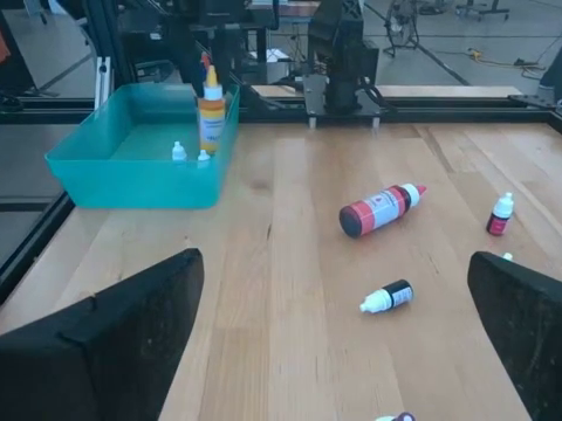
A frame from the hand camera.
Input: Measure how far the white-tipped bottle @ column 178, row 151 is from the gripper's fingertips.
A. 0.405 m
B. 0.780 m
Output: A
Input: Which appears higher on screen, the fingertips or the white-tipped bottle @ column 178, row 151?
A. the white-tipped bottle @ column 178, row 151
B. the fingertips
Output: A
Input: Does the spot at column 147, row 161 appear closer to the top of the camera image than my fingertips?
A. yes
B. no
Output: A
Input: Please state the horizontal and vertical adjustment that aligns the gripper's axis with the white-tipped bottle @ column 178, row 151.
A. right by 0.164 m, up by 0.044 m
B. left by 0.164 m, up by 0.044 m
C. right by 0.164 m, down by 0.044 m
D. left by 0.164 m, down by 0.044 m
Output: D
